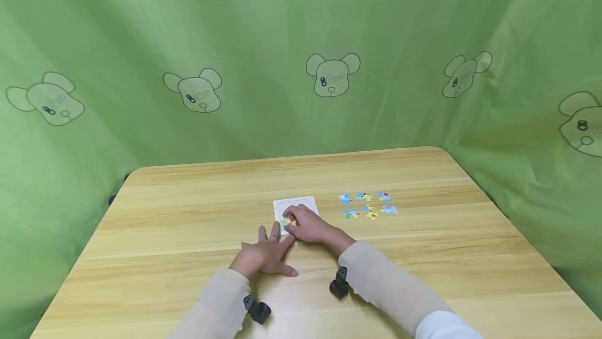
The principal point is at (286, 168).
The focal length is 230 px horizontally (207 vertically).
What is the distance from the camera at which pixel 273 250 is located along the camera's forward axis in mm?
435

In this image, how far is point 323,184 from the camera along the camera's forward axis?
2.115 feet

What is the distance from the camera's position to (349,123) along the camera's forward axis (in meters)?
0.650

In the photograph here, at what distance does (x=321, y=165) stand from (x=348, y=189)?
122mm

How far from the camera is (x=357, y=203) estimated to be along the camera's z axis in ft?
1.938

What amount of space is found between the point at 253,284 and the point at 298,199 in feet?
0.794

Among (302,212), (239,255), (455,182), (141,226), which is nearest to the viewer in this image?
(239,255)

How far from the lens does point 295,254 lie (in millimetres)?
502

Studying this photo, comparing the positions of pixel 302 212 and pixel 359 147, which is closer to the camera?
pixel 302 212

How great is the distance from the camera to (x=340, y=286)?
0.410 meters

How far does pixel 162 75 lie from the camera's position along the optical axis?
485 mm

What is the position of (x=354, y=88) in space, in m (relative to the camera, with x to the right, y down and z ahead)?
(0.169, -0.222, 0.568)

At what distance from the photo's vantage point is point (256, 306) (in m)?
0.370

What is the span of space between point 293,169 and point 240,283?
1.319 feet

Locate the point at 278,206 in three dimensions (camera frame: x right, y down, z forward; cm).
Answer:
(-2.1, 11.1, 58.9)

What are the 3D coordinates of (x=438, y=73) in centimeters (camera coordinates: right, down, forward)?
(35.8, -24.8, 53.5)

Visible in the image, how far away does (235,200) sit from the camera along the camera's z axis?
61.9cm

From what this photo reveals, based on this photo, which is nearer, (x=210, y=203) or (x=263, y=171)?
(x=210, y=203)

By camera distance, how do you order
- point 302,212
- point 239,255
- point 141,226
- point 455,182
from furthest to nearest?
point 455,182
point 141,226
point 302,212
point 239,255

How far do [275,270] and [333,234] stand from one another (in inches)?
5.32

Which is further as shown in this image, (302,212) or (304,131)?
(304,131)

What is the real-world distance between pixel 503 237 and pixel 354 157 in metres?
0.406

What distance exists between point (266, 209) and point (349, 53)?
17.91 inches
